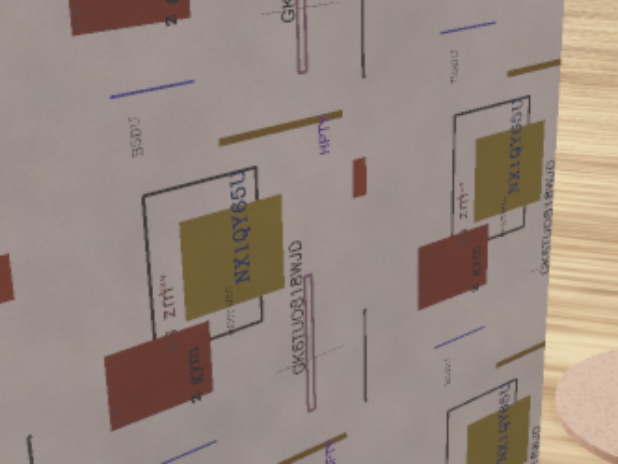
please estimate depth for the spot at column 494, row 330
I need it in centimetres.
33.5

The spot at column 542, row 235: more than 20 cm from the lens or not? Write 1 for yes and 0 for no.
1

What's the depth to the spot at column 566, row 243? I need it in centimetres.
65.9

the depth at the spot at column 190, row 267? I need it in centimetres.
26.5

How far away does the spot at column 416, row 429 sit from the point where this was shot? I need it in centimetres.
32.8

